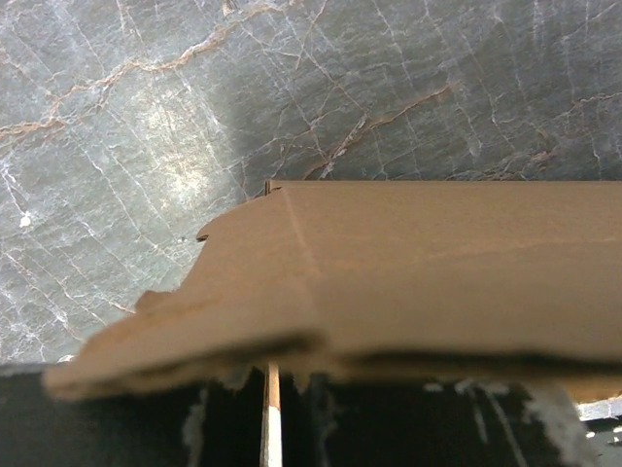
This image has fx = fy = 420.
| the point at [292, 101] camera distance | 141 mm |
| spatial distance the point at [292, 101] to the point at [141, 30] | 52 mm |
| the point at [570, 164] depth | 160 mm |
